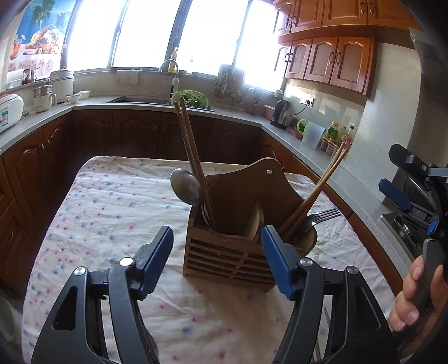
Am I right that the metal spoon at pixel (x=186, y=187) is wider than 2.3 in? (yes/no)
no
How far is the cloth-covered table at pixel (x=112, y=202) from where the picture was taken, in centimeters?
31.9 cm
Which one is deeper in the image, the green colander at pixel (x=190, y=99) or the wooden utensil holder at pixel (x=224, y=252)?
the green colander
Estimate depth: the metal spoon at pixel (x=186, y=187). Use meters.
0.147 m
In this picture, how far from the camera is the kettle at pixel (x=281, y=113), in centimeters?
122.4 cm
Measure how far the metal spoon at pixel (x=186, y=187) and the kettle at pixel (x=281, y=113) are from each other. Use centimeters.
133.3 cm
